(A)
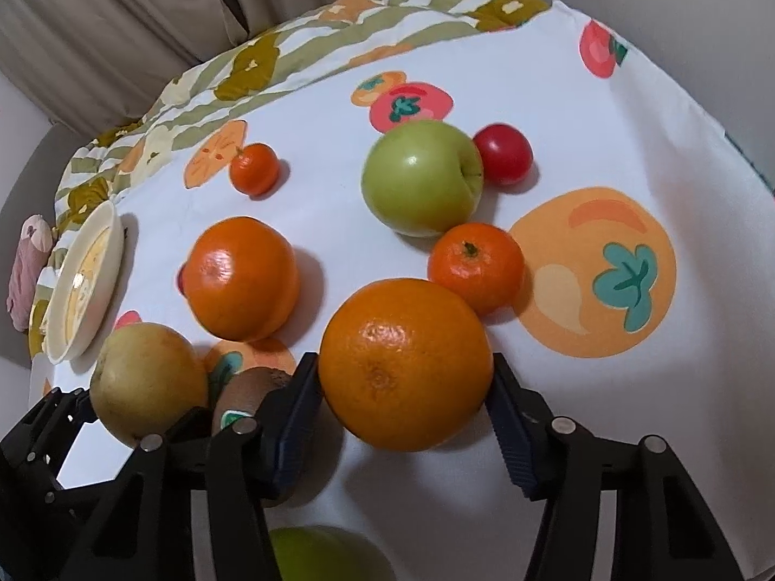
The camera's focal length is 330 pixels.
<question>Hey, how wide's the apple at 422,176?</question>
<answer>5.3 cm</answer>
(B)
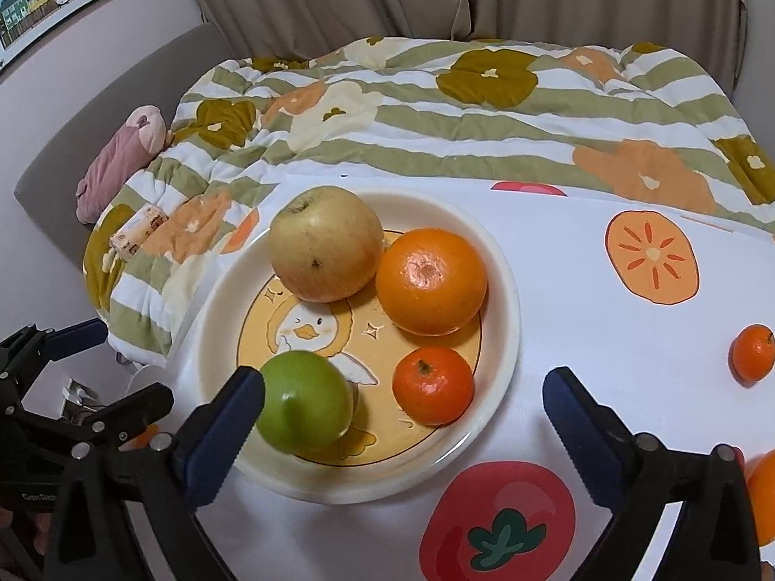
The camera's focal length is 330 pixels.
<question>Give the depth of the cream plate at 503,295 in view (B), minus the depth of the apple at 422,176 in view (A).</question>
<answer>3.6 cm</answer>
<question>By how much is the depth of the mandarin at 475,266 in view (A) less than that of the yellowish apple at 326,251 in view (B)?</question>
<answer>5.7 cm</answer>
